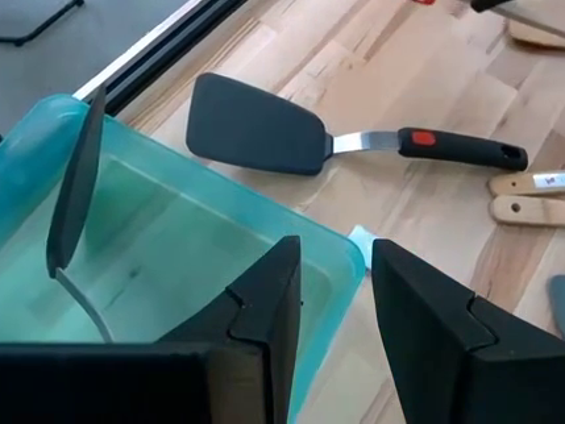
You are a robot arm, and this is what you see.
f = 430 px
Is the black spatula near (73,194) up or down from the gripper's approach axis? Down.
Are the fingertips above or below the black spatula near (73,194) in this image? Below.
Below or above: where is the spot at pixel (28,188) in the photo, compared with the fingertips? Above.
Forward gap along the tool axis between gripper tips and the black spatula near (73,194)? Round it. 13 centimeters.
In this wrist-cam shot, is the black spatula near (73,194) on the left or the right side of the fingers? Left.
